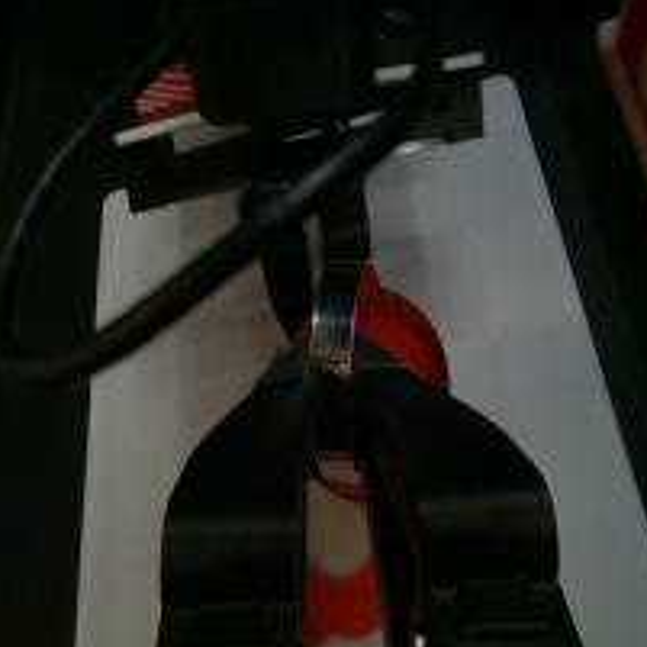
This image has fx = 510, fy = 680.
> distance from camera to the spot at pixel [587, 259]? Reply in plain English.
I'd estimate 26.5 centimetres.
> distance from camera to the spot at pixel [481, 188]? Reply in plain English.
I'd estimate 29.1 centimetres.
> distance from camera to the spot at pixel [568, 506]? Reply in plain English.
I'd estimate 22.6 centimetres.
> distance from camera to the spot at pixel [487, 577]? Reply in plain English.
I'd estimate 7.3 centimetres.
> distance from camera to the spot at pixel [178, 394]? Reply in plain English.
I'd estimate 27.7 centimetres.
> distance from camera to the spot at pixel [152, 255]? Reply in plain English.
I'd estimate 31.3 centimetres.
